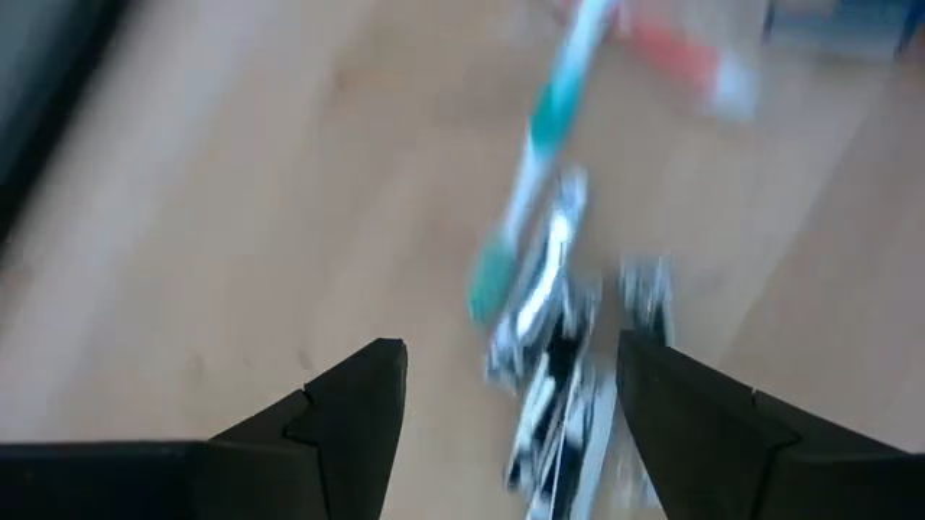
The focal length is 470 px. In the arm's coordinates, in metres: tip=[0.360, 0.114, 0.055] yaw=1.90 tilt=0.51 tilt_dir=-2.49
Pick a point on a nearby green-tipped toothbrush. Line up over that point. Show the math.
Nearby green-tipped toothbrush: at (542, 145)
Going straight down, the gripper lands at: (524, 340)
Offset right in the image ~ 0.009 m
Offset up in the image ~ 0.069 m
Image right, in the arm's axes = (cos(yaw), sin(yaw)) = (cos(1.90), sin(1.90)) = (-0.323, 0.946)
Image up, in the arm's axes = (-sin(yaw), cos(yaw)) = (-0.946, -0.323)
Move = offset right * image right + offset up * image up = 0.009 * (-0.323, 0.946) + 0.069 * (-0.946, -0.323) = (-0.068, -0.014) m
Target = tip + move = (0.360, 0.114) + (-0.068, -0.014) = (0.292, 0.100) m
Length of the move = sqrt((-0.068)**2 + (-0.014)**2) = 0.069 m
Lined up before the move (within 0.02 m)? 0.069 >= 0.02, so no
